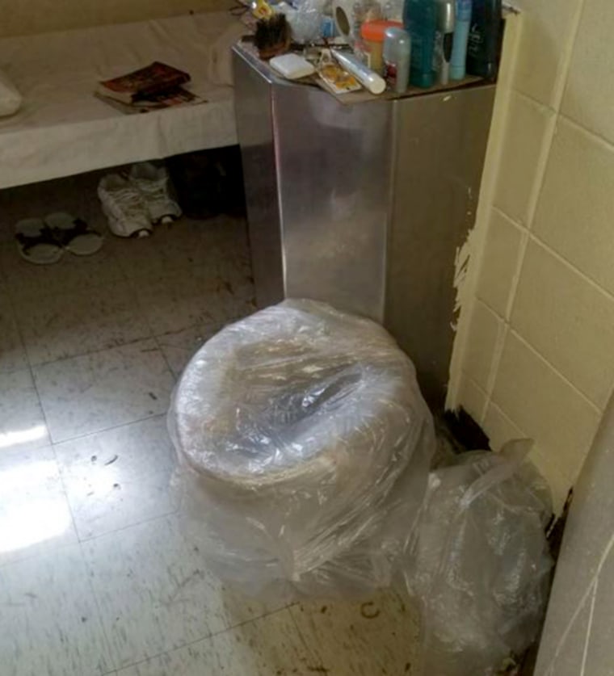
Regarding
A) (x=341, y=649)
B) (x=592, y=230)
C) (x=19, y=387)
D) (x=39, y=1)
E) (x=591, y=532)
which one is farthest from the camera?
(x=39, y=1)

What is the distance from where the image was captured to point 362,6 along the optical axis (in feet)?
3.98

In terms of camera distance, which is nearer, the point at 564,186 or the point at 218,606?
the point at 564,186

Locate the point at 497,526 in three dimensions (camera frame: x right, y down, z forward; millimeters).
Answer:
(328, 324, 1266)

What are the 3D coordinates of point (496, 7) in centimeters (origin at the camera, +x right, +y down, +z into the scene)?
(28, -49, 110)

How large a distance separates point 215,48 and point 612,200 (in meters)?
1.49

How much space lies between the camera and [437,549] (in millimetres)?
1278

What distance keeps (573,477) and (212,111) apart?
1.38 meters

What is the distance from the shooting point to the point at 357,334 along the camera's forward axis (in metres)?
1.37

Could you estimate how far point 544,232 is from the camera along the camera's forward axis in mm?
1206

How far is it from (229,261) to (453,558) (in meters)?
1.24

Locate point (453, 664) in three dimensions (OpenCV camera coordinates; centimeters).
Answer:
(24, 54, 122)

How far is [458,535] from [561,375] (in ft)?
1.07

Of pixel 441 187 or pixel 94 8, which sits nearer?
pixel 441 187

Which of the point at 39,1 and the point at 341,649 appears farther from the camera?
the point at 39,1

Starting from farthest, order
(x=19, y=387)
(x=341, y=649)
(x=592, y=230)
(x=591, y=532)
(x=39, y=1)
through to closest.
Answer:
(x=39, y=1) → (x=19, y=387) → (x=341, y=649) → (x=592, y=230) → (x=591, y=532)

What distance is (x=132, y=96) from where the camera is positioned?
209 centimetres

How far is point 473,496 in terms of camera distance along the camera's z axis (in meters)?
1.28

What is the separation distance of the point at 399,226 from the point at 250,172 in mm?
346

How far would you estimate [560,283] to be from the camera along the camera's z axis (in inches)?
47.1

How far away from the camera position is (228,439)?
48.6 inches

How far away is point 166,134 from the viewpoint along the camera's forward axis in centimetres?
204

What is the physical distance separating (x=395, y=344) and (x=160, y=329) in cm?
82
